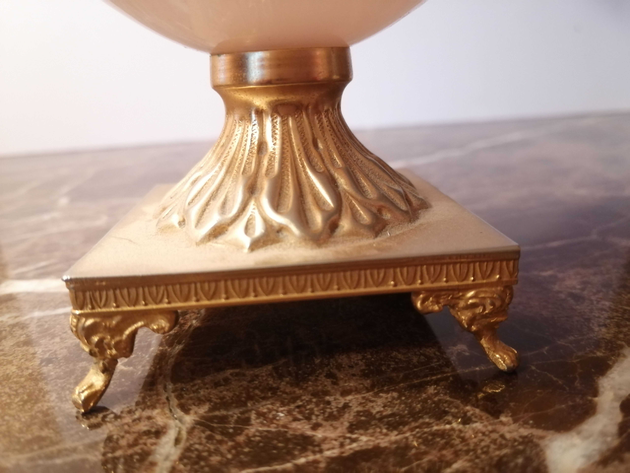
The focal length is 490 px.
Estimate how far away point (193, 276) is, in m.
0.14
